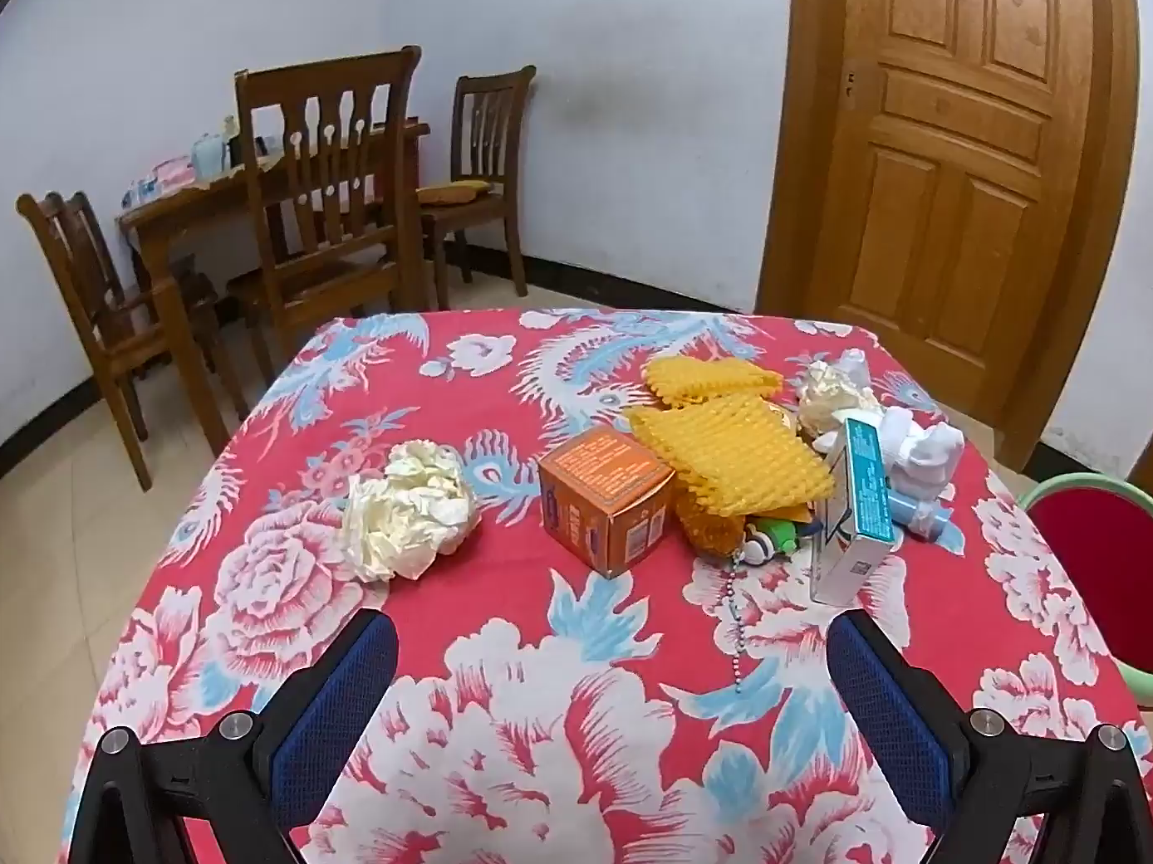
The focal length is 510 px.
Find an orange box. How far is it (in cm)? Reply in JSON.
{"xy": [605, 498], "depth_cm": 21.5}
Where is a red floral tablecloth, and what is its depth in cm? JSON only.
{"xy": [630, 770], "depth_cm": 16.6}
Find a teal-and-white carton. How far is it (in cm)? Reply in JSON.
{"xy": [858, 525], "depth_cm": 20.0}
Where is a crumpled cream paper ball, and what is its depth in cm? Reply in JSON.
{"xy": [409, 509], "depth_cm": 21.5}
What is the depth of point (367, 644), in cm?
9.2
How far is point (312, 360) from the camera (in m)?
0.39
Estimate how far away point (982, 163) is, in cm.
100.5
